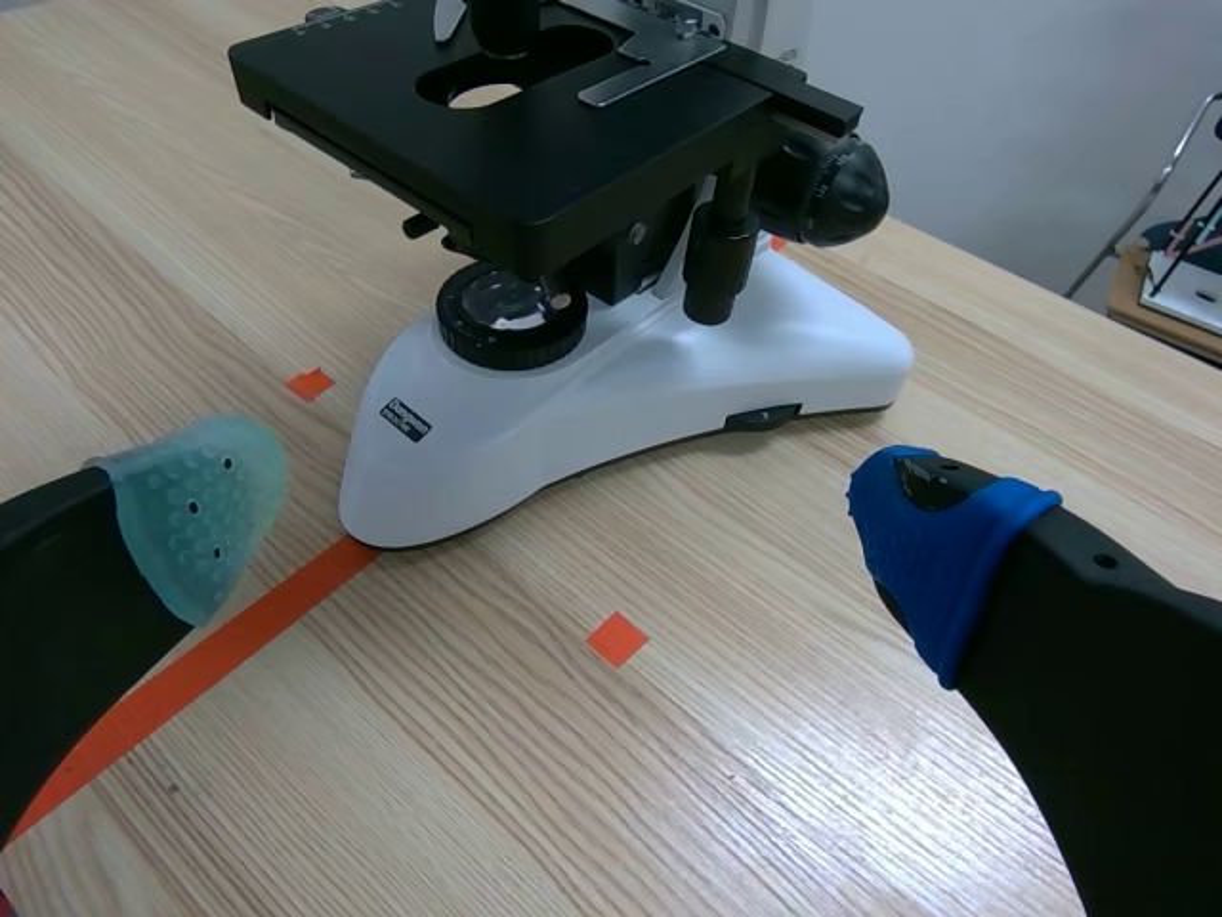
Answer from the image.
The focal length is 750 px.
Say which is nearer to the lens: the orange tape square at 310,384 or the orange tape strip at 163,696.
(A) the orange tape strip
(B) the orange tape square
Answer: (A) the orange tape strip
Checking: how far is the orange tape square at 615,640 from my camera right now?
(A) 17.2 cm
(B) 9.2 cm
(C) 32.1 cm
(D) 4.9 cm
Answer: (C) 32.1 cm
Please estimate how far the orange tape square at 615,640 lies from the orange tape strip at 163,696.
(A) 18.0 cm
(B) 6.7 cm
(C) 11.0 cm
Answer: (A) 18.0 cm
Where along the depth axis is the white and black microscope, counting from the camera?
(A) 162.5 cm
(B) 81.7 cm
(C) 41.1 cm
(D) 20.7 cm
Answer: (D) 20.7 cm
